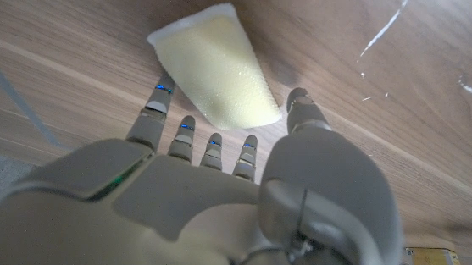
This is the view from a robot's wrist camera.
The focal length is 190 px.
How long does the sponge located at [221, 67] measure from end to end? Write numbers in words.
One hundred one millimetres.
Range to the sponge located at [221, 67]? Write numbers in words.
One hundred forty-one millimetres.
